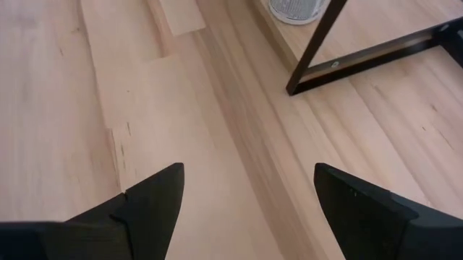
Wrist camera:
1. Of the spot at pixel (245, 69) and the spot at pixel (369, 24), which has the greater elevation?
spot at pixel (369, 24)
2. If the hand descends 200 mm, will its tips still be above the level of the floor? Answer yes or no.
No.
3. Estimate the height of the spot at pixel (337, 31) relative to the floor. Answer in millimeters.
45
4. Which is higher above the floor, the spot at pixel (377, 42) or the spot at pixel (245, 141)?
spot at pixel (377, 42)
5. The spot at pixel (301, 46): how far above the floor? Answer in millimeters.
44
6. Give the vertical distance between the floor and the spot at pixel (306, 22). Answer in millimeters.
49
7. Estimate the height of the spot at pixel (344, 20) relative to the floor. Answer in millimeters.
46
